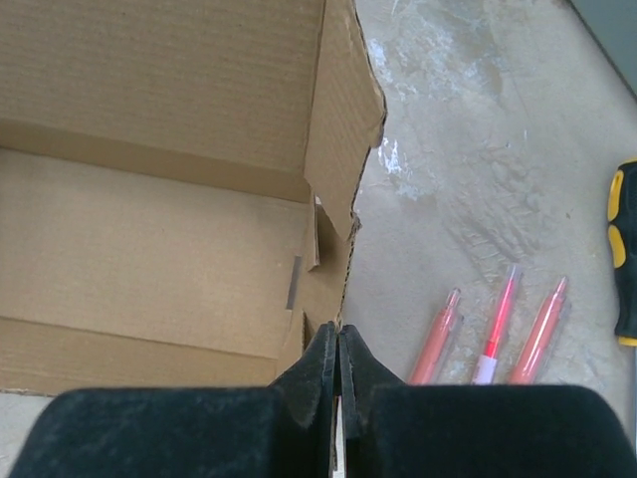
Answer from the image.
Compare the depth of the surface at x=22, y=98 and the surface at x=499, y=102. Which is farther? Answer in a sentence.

Of the surface at x=22, y=98 and the surface at x=499, y=102, the more distant from the viewpoint is the surface at x=499, y=102.

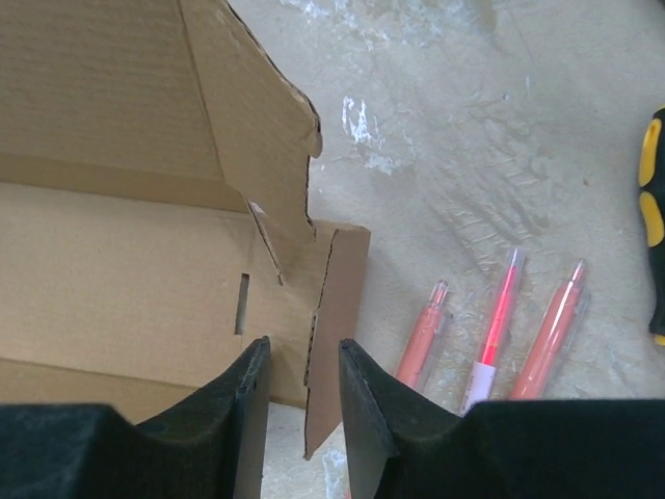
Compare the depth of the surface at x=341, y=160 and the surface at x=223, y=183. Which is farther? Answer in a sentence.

Of the surface at x=341, y=160 and the surface at x=223, y=183, the more distant from the viewpoint is the surface at x=341, y=160.

